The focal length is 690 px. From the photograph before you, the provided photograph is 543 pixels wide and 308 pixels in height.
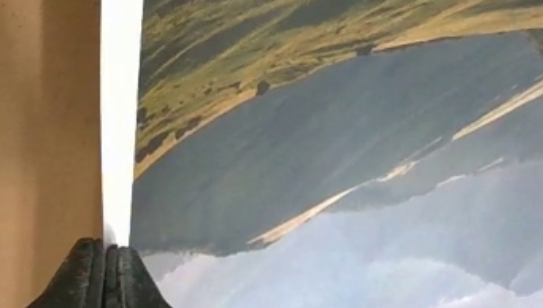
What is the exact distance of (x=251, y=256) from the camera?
219mm

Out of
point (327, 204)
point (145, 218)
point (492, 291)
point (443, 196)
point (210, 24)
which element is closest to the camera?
point (210, 24)

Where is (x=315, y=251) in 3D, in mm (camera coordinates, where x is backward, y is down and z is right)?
(-230, 32, 13)

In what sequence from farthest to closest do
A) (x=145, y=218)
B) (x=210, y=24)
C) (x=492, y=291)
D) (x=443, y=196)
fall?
(x=492, y=291) > (x=443, y=196) > (x=145, y=218) > (x=210, y=24)

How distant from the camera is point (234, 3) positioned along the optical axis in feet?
0.522

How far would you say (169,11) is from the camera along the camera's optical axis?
0.503ft

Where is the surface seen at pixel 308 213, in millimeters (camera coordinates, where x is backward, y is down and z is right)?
(-217, 18, 10)

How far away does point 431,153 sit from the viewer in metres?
0.223

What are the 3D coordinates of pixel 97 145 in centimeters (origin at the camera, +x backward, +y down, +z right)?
(-16.6, -0.2, -4.3)

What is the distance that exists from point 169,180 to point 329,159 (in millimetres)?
48

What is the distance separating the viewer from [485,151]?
233mm

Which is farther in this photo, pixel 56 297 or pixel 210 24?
pixel 210 24

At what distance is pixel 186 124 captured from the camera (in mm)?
175

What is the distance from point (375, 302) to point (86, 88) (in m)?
0.151

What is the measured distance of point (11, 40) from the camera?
0.140 m

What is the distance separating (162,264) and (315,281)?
60mm

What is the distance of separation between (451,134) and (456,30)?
0.123 ft

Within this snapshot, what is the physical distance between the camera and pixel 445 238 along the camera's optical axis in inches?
10.03

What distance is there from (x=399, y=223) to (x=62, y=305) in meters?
0.157

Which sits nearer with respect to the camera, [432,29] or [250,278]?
[432,29]

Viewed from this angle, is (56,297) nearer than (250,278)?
Yes

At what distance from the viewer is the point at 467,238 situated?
0.261 meters

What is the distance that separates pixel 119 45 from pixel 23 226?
5.7 centimetres
